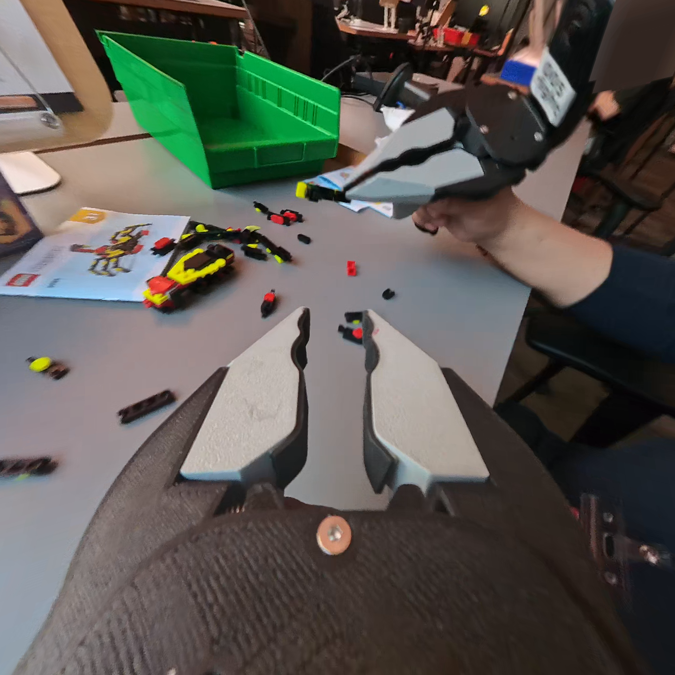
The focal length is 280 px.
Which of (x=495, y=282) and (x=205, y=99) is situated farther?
(x=205, y=99)

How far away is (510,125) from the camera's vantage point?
213mm

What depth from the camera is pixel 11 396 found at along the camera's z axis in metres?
0.165

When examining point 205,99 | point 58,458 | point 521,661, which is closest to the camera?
point 521,661

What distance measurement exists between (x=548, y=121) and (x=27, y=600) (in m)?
0.400

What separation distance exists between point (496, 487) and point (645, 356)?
0.420m

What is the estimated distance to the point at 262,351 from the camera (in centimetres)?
10.1

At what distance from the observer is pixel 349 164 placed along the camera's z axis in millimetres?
492

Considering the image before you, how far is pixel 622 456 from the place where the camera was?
0.238 metres

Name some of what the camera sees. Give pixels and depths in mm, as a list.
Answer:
- green bin (226, 109): 540 mm
- grey table (449, 263): 338 mm
- booklet (91, 255): 246 mm

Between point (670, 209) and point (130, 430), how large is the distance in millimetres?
4552

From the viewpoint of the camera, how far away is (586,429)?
412mm

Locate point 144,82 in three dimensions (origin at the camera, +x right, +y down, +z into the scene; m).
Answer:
(-0.238, -0.315, 0.350)

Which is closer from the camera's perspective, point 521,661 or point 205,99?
point 521,661

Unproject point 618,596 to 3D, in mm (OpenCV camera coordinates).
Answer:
(161, 148, 162)

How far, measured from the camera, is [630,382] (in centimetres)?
31.2

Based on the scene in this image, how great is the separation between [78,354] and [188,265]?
0.317ft

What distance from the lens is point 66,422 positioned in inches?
6.33
